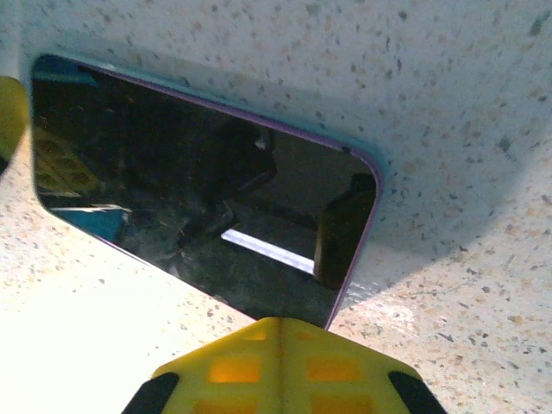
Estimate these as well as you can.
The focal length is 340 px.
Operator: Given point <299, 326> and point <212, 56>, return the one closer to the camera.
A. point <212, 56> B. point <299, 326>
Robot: B. point <299, 326>
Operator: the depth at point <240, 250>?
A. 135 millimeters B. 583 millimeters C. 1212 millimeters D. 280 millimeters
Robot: A. 135 millimeters
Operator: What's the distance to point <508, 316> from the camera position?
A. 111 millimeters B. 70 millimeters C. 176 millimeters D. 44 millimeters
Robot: A. 111 millimeters
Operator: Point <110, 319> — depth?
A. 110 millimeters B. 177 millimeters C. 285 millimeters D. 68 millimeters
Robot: B. 177 millimeters
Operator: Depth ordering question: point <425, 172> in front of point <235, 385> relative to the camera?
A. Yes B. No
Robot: B. No
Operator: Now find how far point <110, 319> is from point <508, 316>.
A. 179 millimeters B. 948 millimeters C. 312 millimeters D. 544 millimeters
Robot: A. 179 millimeters
